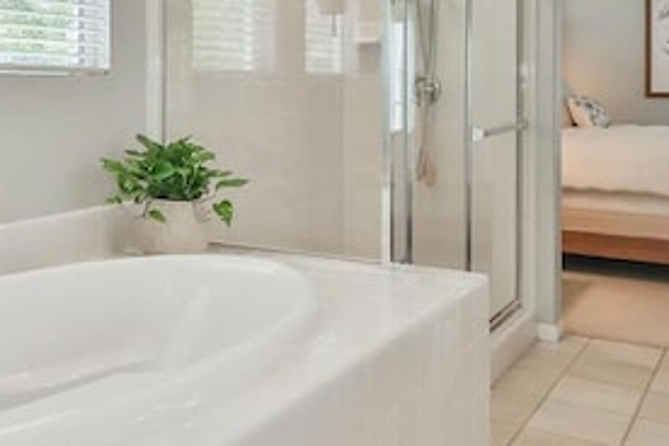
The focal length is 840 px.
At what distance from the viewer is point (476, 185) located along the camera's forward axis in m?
3.47

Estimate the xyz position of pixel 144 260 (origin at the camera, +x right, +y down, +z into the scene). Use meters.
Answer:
(-0.55, 0.11, 2.41)

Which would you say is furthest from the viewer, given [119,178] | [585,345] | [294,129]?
[585,345]

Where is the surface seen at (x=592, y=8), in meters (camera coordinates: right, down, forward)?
(2.22, -1.88, 7.43)

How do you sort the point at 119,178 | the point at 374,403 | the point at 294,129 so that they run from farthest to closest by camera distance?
the point at 294,129 > the point at 119,178 > the point at 374,403

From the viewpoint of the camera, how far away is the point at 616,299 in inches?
186

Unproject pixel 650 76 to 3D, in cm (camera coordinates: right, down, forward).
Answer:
(260, -124, 724)

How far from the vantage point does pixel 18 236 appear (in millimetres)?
2367

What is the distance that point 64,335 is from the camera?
225cm

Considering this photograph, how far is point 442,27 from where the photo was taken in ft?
10.2

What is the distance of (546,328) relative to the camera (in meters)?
3.92

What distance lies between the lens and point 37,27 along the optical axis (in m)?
2.38

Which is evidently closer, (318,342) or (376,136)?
(318,342)

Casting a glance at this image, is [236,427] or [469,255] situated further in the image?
[469,255]

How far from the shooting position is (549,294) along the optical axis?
3896 mm

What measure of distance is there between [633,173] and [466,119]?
82.1 inches

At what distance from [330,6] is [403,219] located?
0.86 meters

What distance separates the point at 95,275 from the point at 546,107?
2237mm

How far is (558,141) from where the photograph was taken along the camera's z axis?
3.83 metres

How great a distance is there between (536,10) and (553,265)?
1117 mm

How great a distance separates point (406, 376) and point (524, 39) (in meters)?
2.23

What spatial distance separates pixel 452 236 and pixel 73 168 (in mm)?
1473
